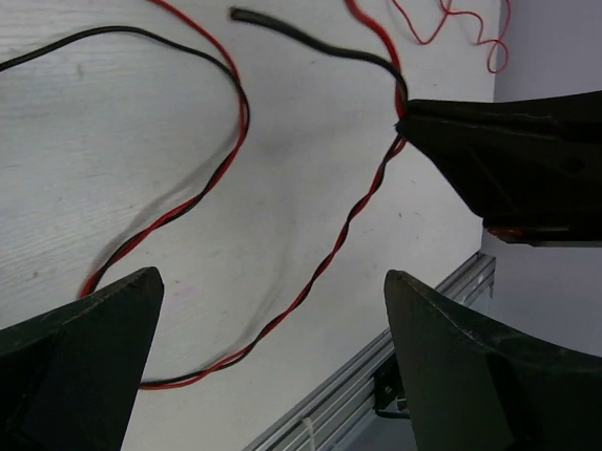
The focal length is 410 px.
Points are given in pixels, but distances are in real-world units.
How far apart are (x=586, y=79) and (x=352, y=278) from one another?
462 millimetres

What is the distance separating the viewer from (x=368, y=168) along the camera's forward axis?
0.450 meters

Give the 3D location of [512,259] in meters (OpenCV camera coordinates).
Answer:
(0.397, 0.064, 0.785)

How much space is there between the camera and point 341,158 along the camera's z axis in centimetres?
41.4

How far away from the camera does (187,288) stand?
0.311 metres

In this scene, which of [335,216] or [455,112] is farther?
[335,216]

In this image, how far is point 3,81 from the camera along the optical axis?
0.203 meters

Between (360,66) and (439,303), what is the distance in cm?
34.9

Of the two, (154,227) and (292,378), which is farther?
(292,378)

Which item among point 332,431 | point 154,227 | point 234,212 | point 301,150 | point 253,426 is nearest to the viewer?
point 154,227

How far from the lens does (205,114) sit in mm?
292

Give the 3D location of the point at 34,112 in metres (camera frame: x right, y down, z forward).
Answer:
(-0.143, -0.061, 0.216)

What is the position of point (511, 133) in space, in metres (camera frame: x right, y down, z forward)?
(0.098, -0.043, 0.196)

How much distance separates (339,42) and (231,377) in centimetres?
31.8

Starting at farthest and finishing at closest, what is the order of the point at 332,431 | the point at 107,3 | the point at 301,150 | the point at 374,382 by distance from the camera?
1. the point at 374,382
2. the point at 332,431
3. the point at 301,150
4. the point at 107,3

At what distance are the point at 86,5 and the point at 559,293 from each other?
2.707 feet

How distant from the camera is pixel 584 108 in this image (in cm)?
18.9

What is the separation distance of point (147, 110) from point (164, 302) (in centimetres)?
13.6

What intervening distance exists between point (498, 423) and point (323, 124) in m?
0.339

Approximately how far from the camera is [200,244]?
31.1 centimetres

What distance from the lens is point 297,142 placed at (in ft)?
1.199

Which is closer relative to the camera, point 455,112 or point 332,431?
point 455,112

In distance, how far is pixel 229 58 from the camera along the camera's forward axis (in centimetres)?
29.7
